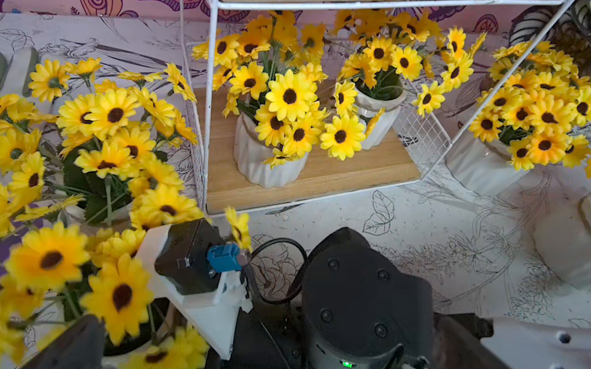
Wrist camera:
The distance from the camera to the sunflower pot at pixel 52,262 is 17.7cm.
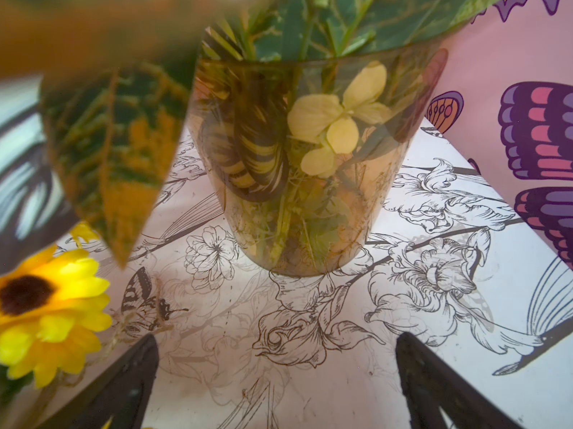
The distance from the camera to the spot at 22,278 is 6.8cm.
